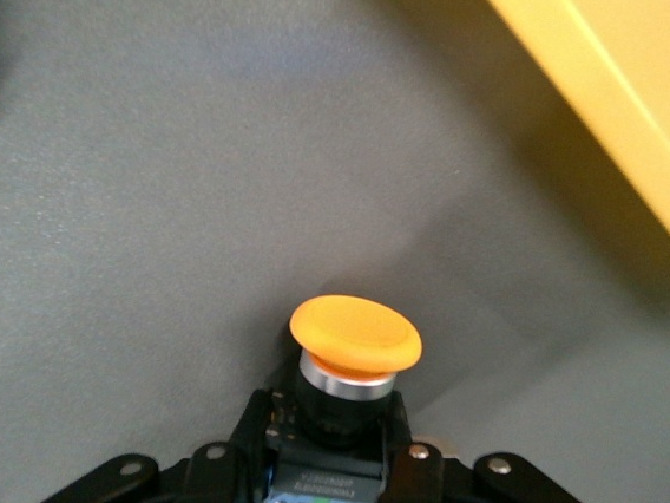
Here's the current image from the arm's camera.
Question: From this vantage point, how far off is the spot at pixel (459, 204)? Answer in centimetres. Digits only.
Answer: 15.2

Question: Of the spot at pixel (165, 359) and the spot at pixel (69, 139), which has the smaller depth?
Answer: spot at pixel (69, 139)

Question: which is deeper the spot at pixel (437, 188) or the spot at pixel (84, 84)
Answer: spot at pixel (437, 188)

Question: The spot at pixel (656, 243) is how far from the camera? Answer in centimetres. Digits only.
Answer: 16.5

